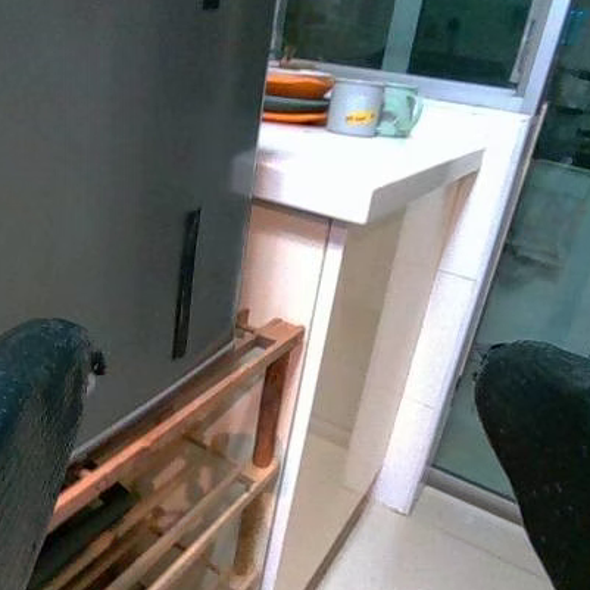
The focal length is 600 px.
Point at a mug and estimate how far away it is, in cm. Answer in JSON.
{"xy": [403, 105], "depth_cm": 93.2}
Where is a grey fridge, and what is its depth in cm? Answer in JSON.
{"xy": [13, 134], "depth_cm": 27.2}
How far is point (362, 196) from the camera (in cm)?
55.4
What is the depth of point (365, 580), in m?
1.078
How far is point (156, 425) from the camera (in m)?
0.444
